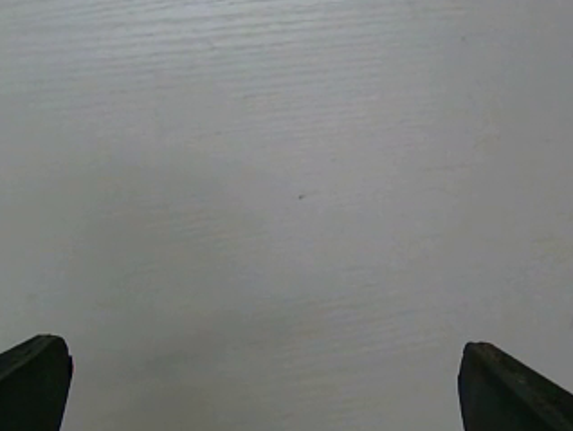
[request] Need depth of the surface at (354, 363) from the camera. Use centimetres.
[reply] Depth: 38.0cm.
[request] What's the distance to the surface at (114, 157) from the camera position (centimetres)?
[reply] It's roughly 35.2cm from the lens.
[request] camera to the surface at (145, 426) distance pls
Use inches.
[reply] Roughly 14.4in from the viewpoint.
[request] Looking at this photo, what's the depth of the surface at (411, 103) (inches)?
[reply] 14.6in.
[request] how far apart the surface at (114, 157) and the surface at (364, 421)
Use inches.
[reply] About 7.6in, straight-line.
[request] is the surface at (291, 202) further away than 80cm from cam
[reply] no
